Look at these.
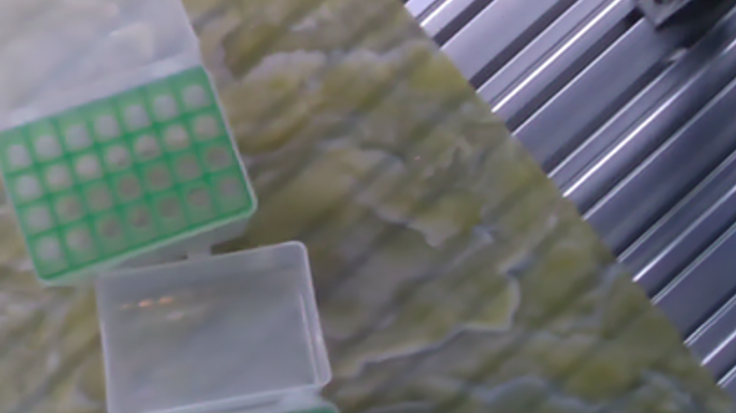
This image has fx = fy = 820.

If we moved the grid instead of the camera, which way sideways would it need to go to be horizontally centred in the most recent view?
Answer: right
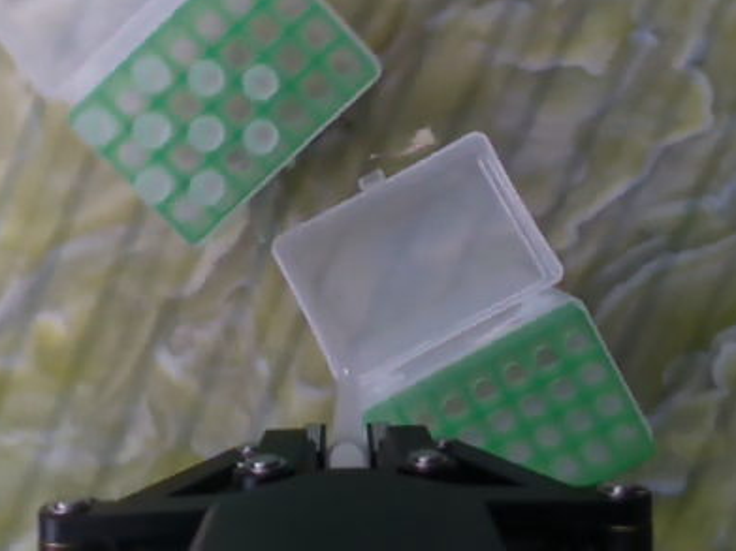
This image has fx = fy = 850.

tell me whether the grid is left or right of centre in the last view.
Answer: left
